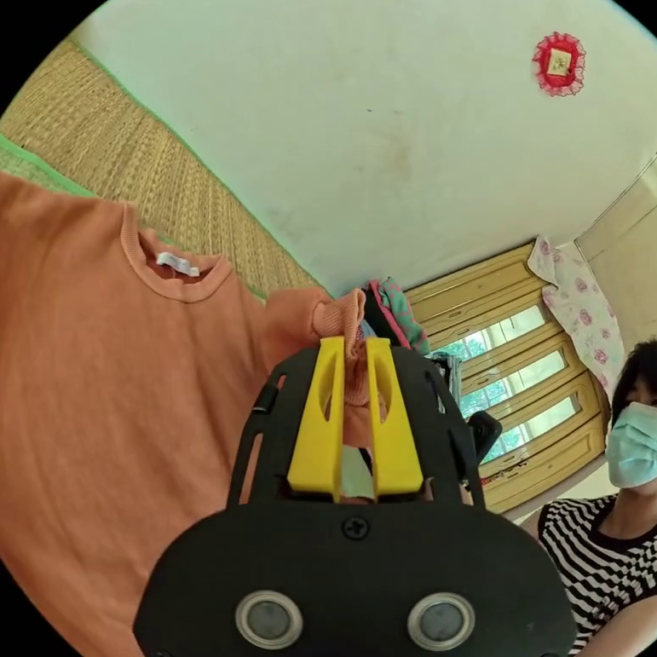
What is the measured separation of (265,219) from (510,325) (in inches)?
92.84

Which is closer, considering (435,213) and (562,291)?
(435,213)

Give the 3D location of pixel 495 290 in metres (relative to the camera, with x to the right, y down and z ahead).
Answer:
(1.672, -0.423, 2.043)

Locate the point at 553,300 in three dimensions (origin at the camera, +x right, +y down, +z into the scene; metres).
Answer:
(2.334, -0.357, 1.803)

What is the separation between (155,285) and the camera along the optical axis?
332 mm

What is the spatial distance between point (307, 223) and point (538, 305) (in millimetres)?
2449

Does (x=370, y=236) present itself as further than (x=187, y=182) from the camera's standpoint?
Yes

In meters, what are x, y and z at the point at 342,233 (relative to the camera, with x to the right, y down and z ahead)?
(0.066, -0.514, 1.254)

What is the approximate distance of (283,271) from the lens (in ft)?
3.475

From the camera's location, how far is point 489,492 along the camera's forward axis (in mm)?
1721

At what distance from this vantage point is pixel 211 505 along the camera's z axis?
0.280 metres

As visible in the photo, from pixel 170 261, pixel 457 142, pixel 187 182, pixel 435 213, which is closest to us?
pixel 170 261

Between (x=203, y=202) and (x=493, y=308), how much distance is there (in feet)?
8.059

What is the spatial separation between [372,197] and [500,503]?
9.780 feet

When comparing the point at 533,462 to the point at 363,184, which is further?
the point at 533,462

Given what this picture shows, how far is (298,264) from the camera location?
1.368 m

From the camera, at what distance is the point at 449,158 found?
34.21 inches

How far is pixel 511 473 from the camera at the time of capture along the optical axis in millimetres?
1699

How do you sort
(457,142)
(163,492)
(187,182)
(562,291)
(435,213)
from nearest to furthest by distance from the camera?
(163,492) < (187,182) < (457,142) < (435,213) < (562,291)

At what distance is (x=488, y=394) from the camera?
194.7cm

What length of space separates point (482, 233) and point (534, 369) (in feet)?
4.892

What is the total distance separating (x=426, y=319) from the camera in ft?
7.194

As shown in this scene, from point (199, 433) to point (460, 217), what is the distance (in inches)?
68.58
